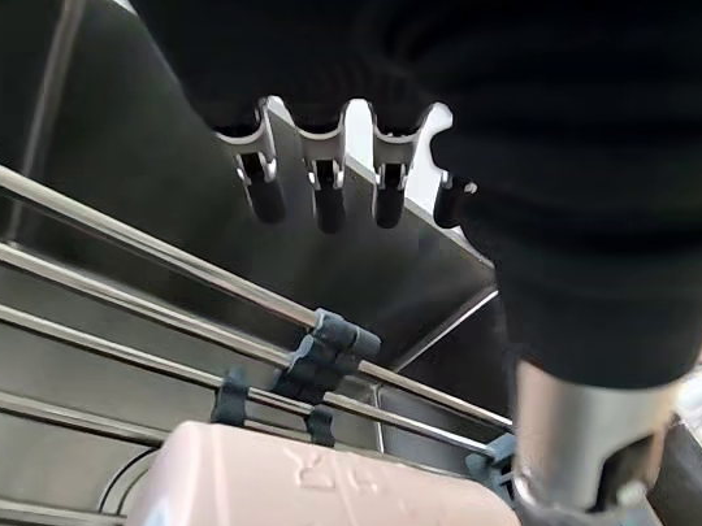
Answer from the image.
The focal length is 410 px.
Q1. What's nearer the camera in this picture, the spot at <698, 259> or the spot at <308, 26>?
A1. the spot at <698, 259>

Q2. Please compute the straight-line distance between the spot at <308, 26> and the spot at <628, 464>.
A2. about 9.2 cm

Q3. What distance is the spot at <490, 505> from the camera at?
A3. about 12.1 cm

